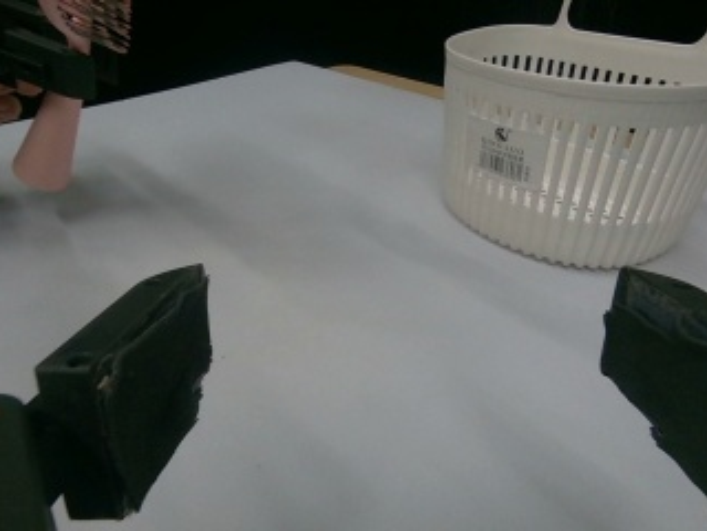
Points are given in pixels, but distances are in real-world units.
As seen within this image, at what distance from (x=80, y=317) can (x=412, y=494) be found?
0.187 meters

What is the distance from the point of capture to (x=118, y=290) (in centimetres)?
26.3

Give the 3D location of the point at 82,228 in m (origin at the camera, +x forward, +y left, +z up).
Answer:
(0.319, 0.180, 0.024)

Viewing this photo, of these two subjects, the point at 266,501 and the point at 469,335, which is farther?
the point at 469,335

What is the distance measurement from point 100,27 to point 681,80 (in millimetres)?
309

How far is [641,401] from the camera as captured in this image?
82mm

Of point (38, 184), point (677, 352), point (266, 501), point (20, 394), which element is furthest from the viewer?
point (38, 184)

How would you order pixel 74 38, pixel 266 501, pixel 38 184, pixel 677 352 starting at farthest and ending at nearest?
pixel 38 184
pixel 74 38
pixel 266 501
pixel 677 352

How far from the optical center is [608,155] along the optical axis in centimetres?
22.2

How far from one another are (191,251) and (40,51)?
0.407 feet

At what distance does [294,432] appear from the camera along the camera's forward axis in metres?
0.186

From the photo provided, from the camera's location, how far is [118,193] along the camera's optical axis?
0.360 m

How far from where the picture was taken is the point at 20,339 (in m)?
0.234

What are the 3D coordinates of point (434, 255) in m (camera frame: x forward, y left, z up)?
(0.280, -0.047, 0.006)

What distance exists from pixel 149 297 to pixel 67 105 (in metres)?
0.243

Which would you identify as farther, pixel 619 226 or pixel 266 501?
pixel 619 226

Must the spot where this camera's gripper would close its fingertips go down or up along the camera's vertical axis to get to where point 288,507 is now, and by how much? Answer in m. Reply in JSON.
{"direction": "down", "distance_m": 0.075}

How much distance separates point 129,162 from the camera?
0.405 metres

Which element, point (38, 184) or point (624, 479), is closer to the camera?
point (624, 479)

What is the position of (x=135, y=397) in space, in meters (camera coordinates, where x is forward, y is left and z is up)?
(0.069, 0.031, -0.019)

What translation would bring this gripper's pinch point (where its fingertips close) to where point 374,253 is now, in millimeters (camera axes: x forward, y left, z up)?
(171, -3, 14)

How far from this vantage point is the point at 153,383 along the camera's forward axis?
0.240 feet

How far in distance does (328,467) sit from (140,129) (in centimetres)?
41.5

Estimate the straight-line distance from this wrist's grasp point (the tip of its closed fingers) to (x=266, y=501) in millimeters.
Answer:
98

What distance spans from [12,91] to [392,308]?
269 mm

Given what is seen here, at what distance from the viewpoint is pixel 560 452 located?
0.174 meters

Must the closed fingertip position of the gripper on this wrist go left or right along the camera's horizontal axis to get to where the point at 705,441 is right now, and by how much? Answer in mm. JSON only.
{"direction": "right", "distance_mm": 39}
